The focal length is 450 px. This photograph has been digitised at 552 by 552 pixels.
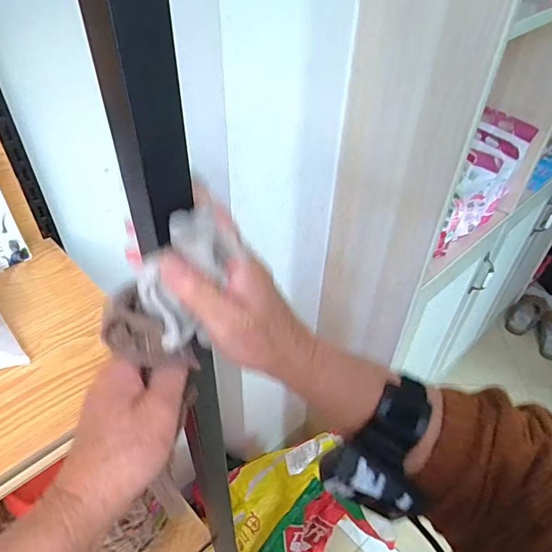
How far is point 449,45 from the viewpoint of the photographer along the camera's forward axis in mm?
623

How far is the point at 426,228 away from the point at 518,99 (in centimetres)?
38.0

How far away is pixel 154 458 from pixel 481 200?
2.821 ft

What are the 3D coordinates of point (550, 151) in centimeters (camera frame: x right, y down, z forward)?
(71.7, -31.8, 124.5)

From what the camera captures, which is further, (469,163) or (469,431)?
(469,163)

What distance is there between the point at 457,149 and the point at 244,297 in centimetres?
51.2

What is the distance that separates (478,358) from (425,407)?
59.57 inches

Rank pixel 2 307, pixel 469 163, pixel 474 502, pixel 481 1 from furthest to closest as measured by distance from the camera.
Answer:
pixel 469 163 > pixel 481 1 > pixel 2 307 > pixel 474 502

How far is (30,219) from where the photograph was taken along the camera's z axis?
54.2 centimetres

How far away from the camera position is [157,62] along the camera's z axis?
0.739ft

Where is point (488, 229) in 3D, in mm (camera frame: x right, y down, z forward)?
(462, -96, 1015)

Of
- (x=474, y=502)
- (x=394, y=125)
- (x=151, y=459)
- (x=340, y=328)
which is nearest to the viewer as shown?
(x=151, y=459)

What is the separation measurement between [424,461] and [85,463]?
0.737 ft

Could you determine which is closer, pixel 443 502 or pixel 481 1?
pixel 443 502

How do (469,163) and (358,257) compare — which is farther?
(358,257)

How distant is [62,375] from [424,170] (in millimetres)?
596

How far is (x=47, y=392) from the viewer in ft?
1.267

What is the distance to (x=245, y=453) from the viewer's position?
130.0 centimetres

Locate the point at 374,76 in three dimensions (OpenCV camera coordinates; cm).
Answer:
(14.7, -29.9, 71.8)

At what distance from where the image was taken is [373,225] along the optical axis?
0.854 metres

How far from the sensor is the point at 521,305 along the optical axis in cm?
186.8

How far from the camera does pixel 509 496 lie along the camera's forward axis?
282 millimetres

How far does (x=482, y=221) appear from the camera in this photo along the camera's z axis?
3.183 ft
